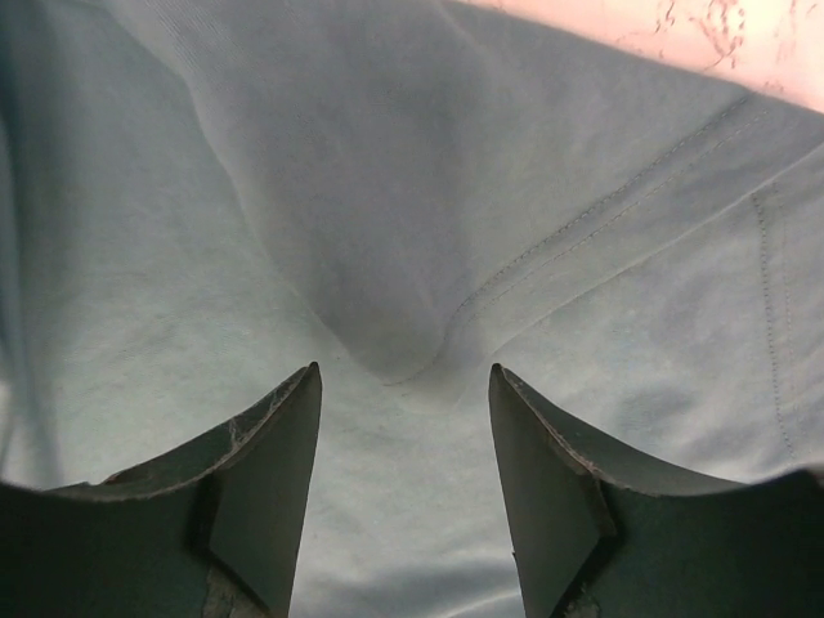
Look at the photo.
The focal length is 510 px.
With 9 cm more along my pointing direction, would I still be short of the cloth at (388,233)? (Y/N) N.
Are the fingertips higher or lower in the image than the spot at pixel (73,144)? Lower.
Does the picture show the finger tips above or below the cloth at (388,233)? Below.
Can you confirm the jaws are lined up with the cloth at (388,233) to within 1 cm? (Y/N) N.
